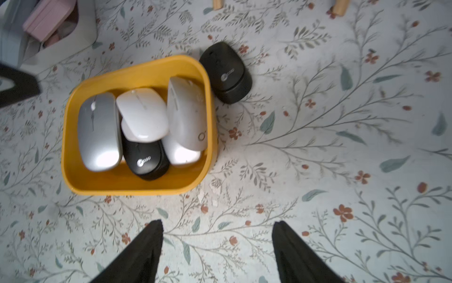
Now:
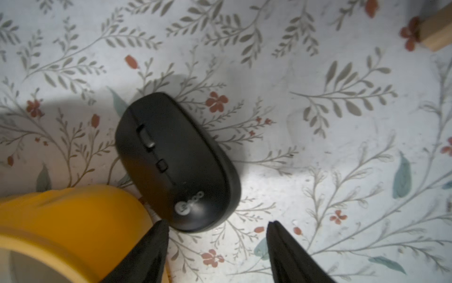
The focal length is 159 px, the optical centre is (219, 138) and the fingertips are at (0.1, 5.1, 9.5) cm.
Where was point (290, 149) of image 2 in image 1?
[279, 66]
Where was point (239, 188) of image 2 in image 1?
[251, 87]
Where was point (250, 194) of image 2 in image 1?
[258, 91]
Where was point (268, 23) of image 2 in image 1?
[267, 17]
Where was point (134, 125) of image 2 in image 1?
[209, 52]
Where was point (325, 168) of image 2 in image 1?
[299, 75]
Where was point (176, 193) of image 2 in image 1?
[222, 71]
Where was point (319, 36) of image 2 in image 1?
[289, 19]
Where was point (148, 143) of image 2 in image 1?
[214, 57]
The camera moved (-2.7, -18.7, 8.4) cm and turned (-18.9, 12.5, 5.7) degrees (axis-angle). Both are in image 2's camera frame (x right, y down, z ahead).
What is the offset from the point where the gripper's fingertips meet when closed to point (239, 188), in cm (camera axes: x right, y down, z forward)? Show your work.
Same point in image 1: (251, 87)
Lens distortion: small
Without the rotation = (251, 87) rotated by (18.9, -12.5, -5.7) degrees = (209, 19)
Shift in y = 19 - 188 = -169 px
Pixels from centre = 19 - 138 = -119 px
Depth = (focal length · move down - pixels from centre · move ahead) / shift = (159 · (-18.7) - (-119) · 8.4) / (-169) = (-2973.3 - (-999.6)) / (-169) = -1973.7 / (-169) = 11.7 cm
Right of the camera ≈ 1.4 cm
Down from the camera ≈ 3.4 cm
From the fingertips = (right, down, depth) - fingertips = (1.4, 3.4, 11.7) - (0.1, 5.1, 9.5) = (1.3, -1.7, 2.2) cm
If I closed now, would that point be between the fingertips? no
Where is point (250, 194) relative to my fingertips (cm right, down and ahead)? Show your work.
Same point in image 1: (258, 91)
Lens distortion: small
Without the rotation = (258, 91) rotated by (18.9, -12.5, -5.7) degrees = (218, 25)
Shift in y = 25 - 194 = -169 px
Pixels from centre = 25 - 138 = -113 px
Depth = (focal length · move down - pixels from centre · move ahead) / shift = (159 · (-18.7) - (-113) · 8.4) / (-169) = (-2973.3 - (-949.2)) / (-169) = -2024.1 / (-169) = 12.0 cm
Right of the camera ≈ 2.4 cm
Down from the camera ≈ 4.0 cm
From the fingertips = (right, down, depth) - fingertips = (2.4, 4.0, 12.0) - (0.1, 5.1, 9.5) = (2.3, -1.1, 2.5) cm
If I closed now, would that point be between the fingertips? no
